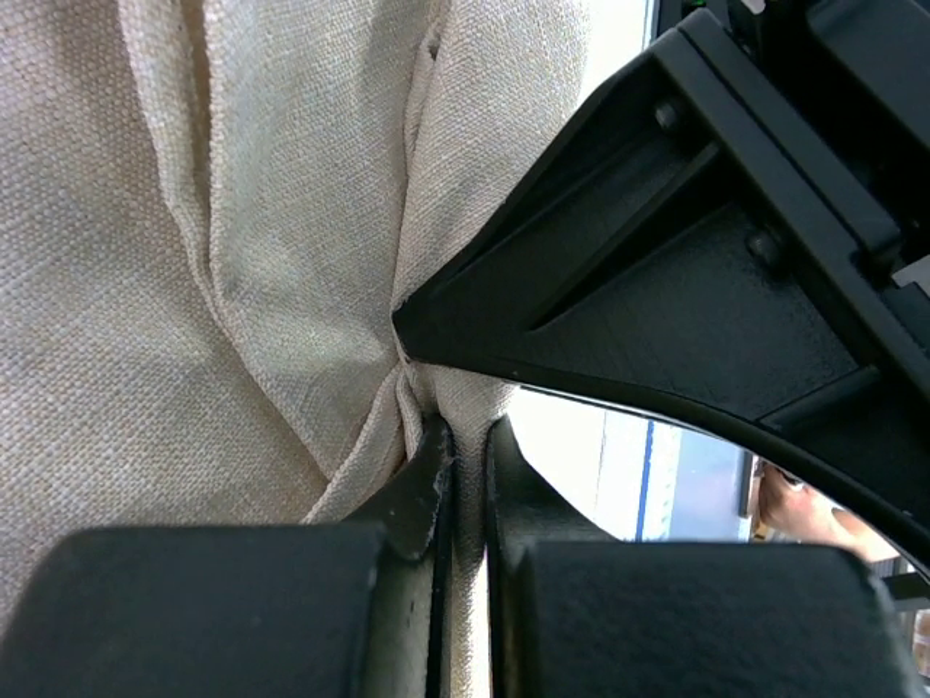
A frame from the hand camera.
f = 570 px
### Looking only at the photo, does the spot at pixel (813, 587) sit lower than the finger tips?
Yes

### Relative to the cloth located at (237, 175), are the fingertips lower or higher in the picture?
Lower

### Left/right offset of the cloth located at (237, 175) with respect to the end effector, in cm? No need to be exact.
Left by 4 cm

